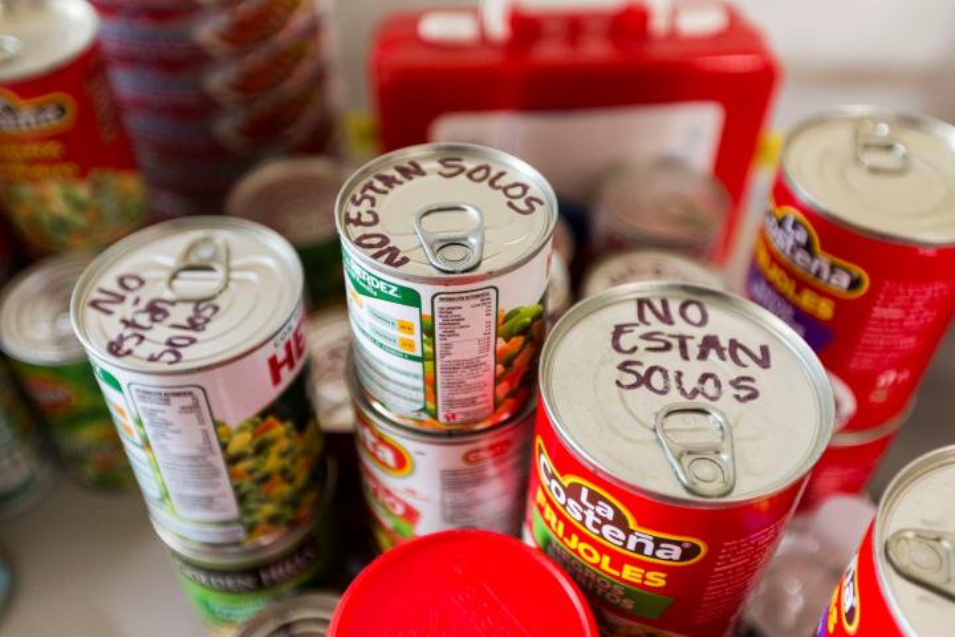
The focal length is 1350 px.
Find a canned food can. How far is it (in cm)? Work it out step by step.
Pixel: (206, 376)
Opposite edges: (166, 222), (254, 543)
Span in the image = √((254 - 166)² + (543 - 222)²) = 333 px
Real span ≈ 10.4 cm
Depth = focal length × real span / span in the image = 1350 × 10.4 / 333 = 42.2 cm
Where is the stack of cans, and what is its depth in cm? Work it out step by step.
Pixel: (443, 332)
Opposite edges: (435, 531), (447, 145)
Span in the image = √((447 - 435)² + (531 - 145)²) = 386 px
Real span ≈ 11.7 cm
Depth = focal length × real span / span in the image = 1350 × 11.7 / 386 = 40.9 cm
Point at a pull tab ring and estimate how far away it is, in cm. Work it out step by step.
Pixel: (698, 447)
Opposite edges: (674, 405), (723, 494)
Span in the image = √((723 - 674)² + (494 - 405)²) = 102 px
Real span ≈ 2.8 cm
Depth = focal length × real span / span in the image = 1350 × 2.8 / 102 = 37.1 cm
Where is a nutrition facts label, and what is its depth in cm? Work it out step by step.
Pixel: (187, 451)
Opposite edges: (158, 388), (218, 520)
Span in the image = √((218 - 158)² + (520 - 388)²) = 145 px
Real span ≈ 4.5 cm
Depth = focal length × real span / span in the image = 1350 × 4.5 / 145 = 41.9 cm
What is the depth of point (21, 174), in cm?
50.2
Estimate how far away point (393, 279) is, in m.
0.378
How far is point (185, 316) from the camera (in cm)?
41.7
